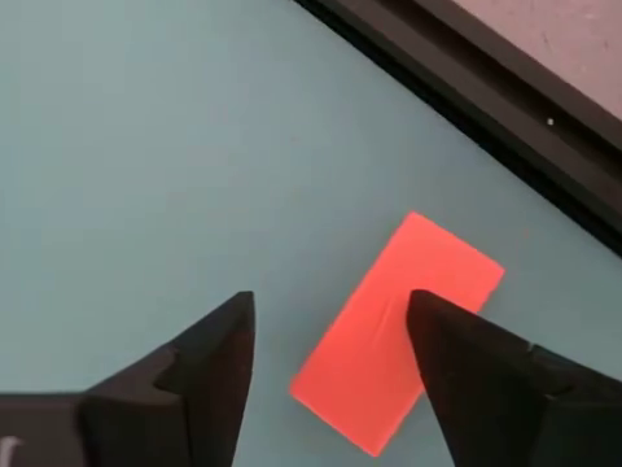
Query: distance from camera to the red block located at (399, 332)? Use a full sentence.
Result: Relative to the camera, the red block located at (399, 332) sits at a depth of 10.4 cm.
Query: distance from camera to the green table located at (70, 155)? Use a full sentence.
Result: Relative to the camera, the green table located at (70, 155) sits at a depth of 13.0 cm.
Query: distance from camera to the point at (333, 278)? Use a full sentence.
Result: Relative to the camera, the point at (333, 278) sits at a depth of 12.0 cm.
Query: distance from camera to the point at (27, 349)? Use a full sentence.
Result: Relative to the camera, the point at (27, 349) sits at a depth of 12.8 cm.
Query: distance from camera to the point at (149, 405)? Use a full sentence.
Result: Relative to the camera, the point at (149, 405) sits at a depth of 4.6 cm.
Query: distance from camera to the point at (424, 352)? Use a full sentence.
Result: Relative to the camera, the point at (424, 352) sits at a depth of 9.8 cm.
